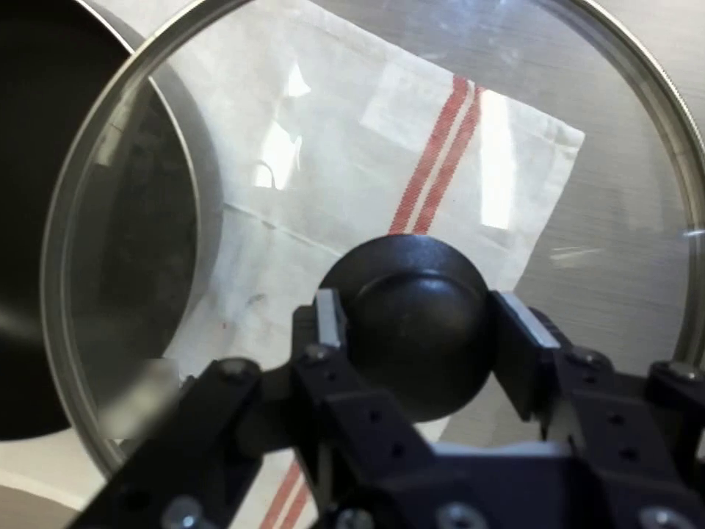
Which of these two is further from the camera: the lid @ [319, 147], the point at [567, 499]?
the lid @ [319, 147]
Which of these two is further from the camera: the point at [530, 145], the point at [58, 478]?
the point at [58, 478]
distance camera the point at [565, 60]
No need to be exact.
13 in
What depth does the camera see the point at [445, 132] at? No need to be exact.
14 in
Is the point at [641, 176] less than 30 in away from where the picture was taken? (yes/no)
yes
How much distance separates the camera from the point at [512, 212]? No need to be exact.
14 in
Please give distance of the lid @ [319, 147] from the point at [530, 145]. No need to be exact.
5 in
